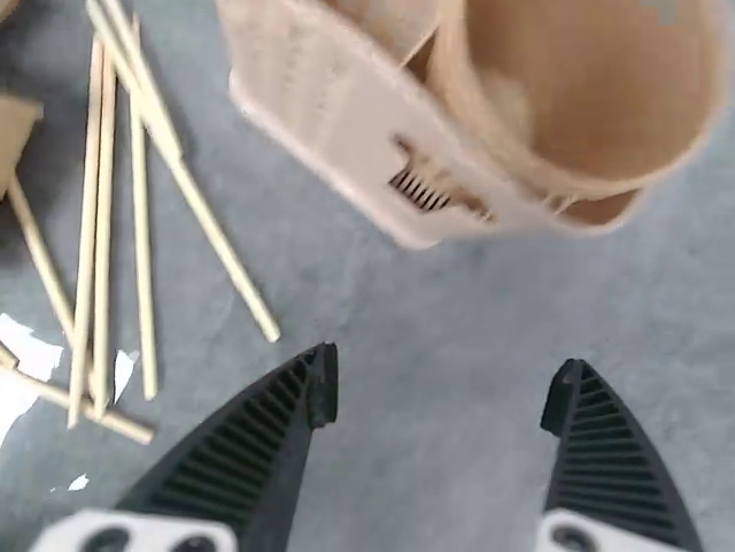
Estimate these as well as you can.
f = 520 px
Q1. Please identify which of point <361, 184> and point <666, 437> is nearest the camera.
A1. point <361, 184>

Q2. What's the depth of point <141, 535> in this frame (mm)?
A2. 70

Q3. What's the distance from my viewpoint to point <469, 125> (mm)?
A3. 132

